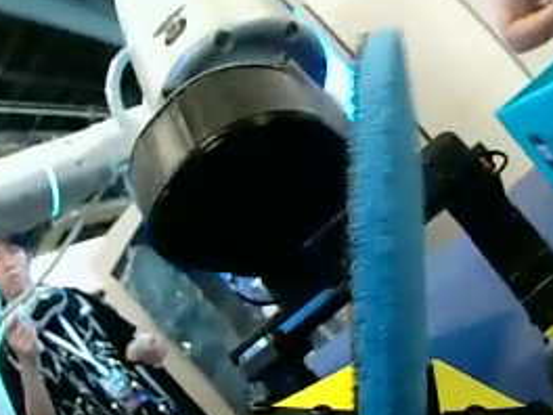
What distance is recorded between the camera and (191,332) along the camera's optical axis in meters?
2.586

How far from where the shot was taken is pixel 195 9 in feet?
0.651

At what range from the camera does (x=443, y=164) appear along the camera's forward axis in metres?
0.140

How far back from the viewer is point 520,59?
5.987ft

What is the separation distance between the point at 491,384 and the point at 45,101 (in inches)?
245.79

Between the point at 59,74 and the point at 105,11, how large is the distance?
101.5 centimetres

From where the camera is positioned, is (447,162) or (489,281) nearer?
(447,162)

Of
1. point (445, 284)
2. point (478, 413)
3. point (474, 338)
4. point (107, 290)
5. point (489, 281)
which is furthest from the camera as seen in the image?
point (107, 290)

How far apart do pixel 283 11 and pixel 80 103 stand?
642.2 centimetres

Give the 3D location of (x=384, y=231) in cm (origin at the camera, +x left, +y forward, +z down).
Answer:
(-1.6, 6.6, 0.4)

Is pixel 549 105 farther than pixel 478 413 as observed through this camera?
Yes

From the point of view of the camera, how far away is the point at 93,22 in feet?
15.655

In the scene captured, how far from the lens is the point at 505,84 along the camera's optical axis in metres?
1.821

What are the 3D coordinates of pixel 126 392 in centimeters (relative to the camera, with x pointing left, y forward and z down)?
(46.5, 115.9, 52.2)

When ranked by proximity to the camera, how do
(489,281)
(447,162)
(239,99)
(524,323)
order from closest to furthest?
(239,99), (447,162), (524,323), (489,281)

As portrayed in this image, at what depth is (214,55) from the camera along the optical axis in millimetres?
188

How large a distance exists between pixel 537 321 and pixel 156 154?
12.7cm

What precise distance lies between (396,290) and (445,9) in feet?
7.224

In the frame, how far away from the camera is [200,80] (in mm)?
125

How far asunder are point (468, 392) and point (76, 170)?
1.955 feet

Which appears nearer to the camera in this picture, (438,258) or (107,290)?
(438,258)

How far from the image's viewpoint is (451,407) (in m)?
0.081

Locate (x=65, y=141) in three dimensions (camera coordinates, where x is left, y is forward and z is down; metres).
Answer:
(0.310, 0.582, -0.090)
